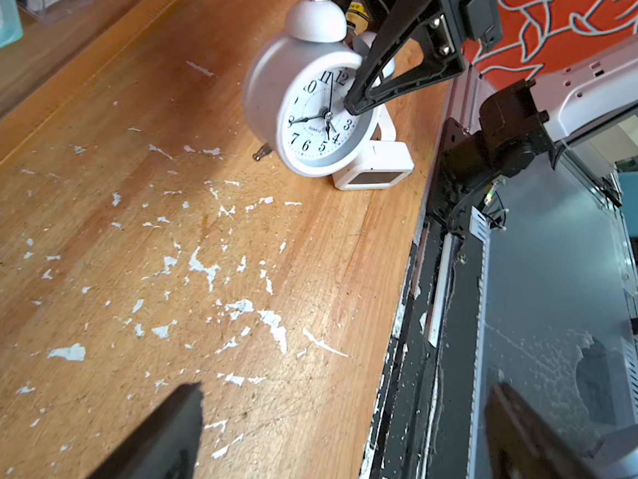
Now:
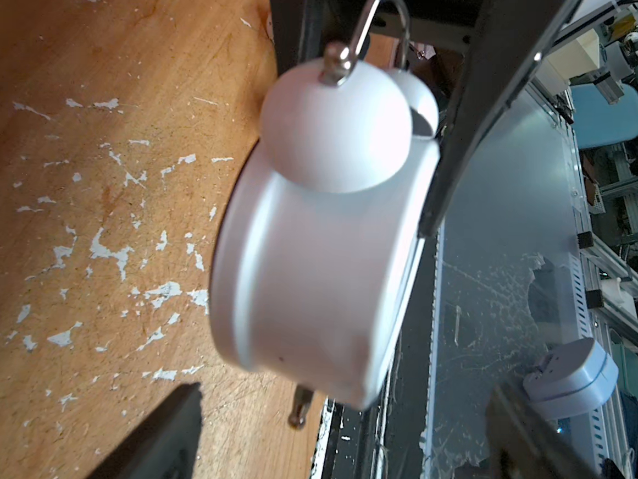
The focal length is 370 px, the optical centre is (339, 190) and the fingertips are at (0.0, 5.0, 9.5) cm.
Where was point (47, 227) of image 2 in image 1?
[161, 240]
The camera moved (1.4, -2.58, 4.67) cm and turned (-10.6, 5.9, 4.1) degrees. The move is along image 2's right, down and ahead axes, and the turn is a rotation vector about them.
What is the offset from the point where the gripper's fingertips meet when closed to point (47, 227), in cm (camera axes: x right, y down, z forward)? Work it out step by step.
Match in image 1: (161, 240)
Lens distortion: small
Corrected for the turn = (161, 240) rotated by (10.6, -5.9, -4.1) degrees = (116, 187)
Shift in x = 116 − 47 = 69 px
Pixels from centre = 116 − 339 = -223 px
Depth = (focal length × move right − pixels from centre × move ahead) ÷ shift = (370 × 1.4 − (-223) × 4.67) ÷ 69 = (518 − (-1041.41)) ÷ 69 = 1559.41 ÷ 69 = 22.6 cm
Right of the camera ≈ -17.9 cm
Down from the camera ≈ 2.1 cm
Offset = (right, down, depth) − fingertips = (-17.9, 2.1, 22.6) − (0.0, 5.0, 9.5) = (-17.9, -2.9, 13.1) cm
Between the fingers? no
